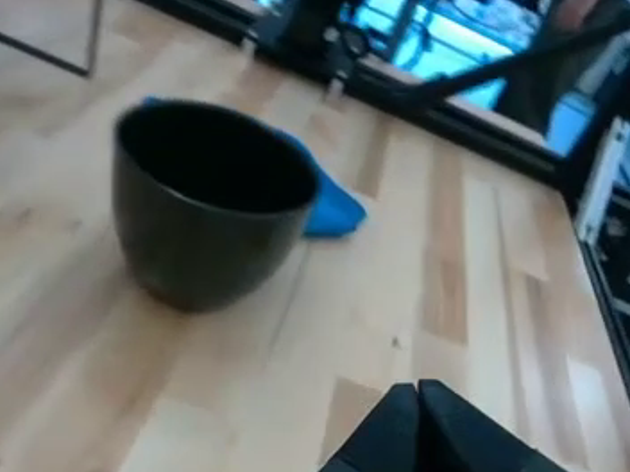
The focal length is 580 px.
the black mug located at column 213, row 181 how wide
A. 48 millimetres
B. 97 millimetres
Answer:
B
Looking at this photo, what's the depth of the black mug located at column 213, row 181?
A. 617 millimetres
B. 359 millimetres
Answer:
B
